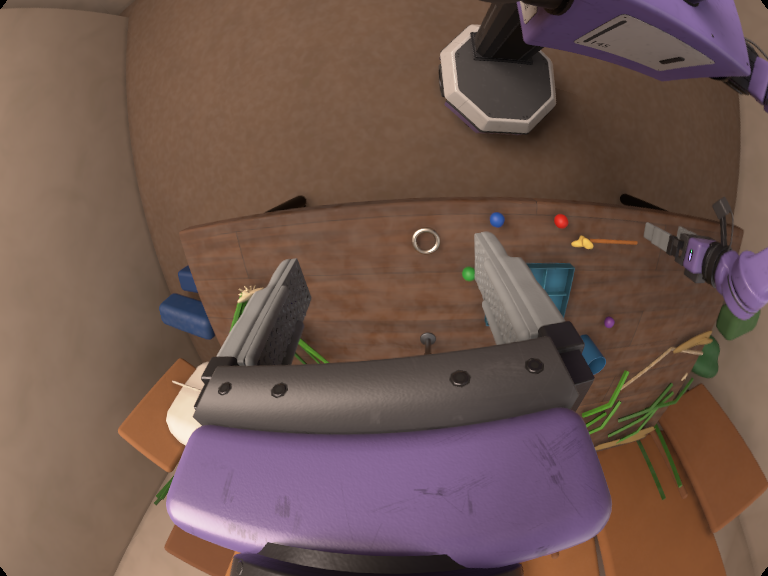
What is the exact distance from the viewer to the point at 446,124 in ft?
3.854

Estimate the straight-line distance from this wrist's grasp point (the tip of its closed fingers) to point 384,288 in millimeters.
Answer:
561

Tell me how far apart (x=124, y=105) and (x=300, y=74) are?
1517mm

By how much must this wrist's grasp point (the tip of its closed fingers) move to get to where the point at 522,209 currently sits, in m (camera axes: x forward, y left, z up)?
(0.421, -0.309, 0.165)

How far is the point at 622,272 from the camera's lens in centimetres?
59.5

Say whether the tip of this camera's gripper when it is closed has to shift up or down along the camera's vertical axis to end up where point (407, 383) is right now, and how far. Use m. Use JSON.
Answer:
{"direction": "down", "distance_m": 0.032}

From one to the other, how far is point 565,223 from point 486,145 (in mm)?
851

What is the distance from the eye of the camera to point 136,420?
104.7 cm

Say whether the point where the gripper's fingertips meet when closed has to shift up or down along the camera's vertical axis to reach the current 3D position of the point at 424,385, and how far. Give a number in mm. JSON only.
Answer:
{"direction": "down", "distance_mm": 32}

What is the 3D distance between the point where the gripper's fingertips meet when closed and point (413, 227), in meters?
0.499

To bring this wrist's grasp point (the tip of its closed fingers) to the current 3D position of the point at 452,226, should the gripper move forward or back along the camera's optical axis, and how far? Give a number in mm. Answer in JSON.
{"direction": "forward", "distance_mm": 465}

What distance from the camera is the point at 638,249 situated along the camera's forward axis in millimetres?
556

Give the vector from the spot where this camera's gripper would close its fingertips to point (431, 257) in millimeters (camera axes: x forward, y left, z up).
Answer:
(506, -109, 60)

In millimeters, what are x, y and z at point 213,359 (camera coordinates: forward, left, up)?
(89, 62, -26)

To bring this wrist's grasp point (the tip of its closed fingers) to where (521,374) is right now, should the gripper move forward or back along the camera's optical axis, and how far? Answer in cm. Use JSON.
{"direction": "back", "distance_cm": 9.7}

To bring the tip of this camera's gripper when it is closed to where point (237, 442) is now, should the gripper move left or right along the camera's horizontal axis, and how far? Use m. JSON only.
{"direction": "left", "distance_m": 0.035}

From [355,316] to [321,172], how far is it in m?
0.927

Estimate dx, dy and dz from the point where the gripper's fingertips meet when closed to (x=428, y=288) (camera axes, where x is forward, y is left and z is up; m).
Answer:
(0.545, -0.108, -0.012)

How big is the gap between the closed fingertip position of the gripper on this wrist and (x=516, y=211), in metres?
0.543

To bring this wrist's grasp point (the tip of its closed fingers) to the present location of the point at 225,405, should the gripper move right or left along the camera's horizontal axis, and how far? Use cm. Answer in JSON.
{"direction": "left", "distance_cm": 4.3}
